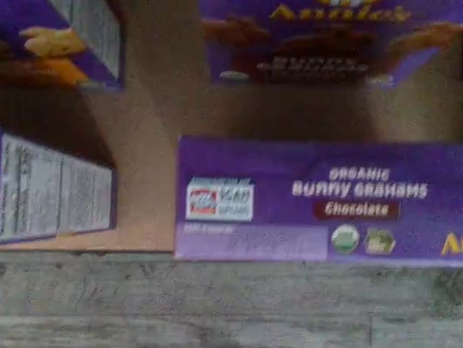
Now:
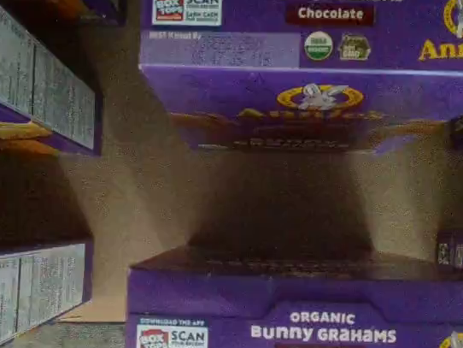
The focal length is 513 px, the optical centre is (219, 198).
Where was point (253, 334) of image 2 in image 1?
[294, 191]
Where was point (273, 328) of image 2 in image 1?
[314, 185]
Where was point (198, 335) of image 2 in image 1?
[244, 193]
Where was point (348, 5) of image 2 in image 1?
out of view
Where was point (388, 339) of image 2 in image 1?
[419, 195]
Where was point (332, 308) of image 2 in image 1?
[369, 165]
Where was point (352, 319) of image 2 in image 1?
[386, 175]
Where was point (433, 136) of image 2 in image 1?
[446, 68]
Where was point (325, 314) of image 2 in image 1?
[361, 171]
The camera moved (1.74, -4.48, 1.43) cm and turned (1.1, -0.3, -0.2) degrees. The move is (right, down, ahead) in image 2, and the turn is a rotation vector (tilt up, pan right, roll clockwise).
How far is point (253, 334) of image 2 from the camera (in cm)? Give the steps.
Same point in image 1: (294, 191)
Lens distortion: small
Corrected for the turn = (294, 191) rotated by (-1.1, 0.3, 0.2) degrees = (297, 201)
Shift in y = 201 - 334 = -133 px
Pixels from centre = 201 - 198 = 3 px
Depth = (focal length * move down - pixels from centre * move ahead) / shift = (513 * (-4.48) - 3 * 1.43) / (-133) = (-2298.24 - 4.29) / (-133) = -2302.53 / (-133) = 17.3 cm
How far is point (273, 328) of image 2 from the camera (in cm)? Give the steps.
Same point in image 1: (314, 185)
Lens distortion: small
Corrected for the turn = (314, 185) rotated by (-1.1, 0.3, 0.2) degrees = (317, 195)
Shift in y = 195 - 328 = -133 px
Pixels from centre = 195 - 198 = -3 px
Depth = (focal length * move down - pixels from centre * move ahead) / shift = (513 * (-4.48) - (-3) * 1.43) / (-133) = (-2298.24 - (-4.29)) / (-133) = -2293.95 / (-133) = 17.2 cm
